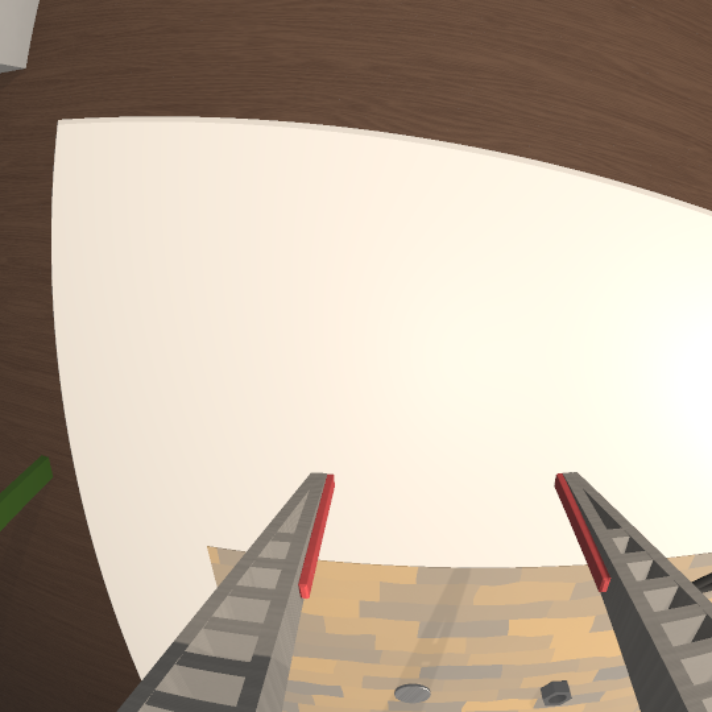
<question>the move, not forward, that aims the claw at the nut? (in centimeters)</question>
<answer>7.2 to the right and 17.5 down</answer>
<question>the move, not forward, that aims the claw at pixel (485, 348)? (in centimeters)</question>
<answer>1.5 to the right and 2.3 up</answer>
<question>the move, not forward, that aims the claw at the coin? (in centimeters)</question>
<answer>1.0 to the left and 17.5 down</answer>
<question>the move, not forward, that aims the claw at pixel (405, 265)? (in centimeters)</question>
<answer>1.1 to the left and 5.1 up</answer>
<question>the move, not forward, that aims the claw at pixel (477, 380)? (in centimeters)</question>
<answer>1.3 to the right and 1.2 up</answer>
<question>By how much should the gripper move forward to bring its tips level with the coin? (in centimeters)</question>
<answer>4.1</answer>
<question>In the approach direction, what's the distance between the fingertips and the nut? (in centimeters)</question>
<answer>3.6</answer>
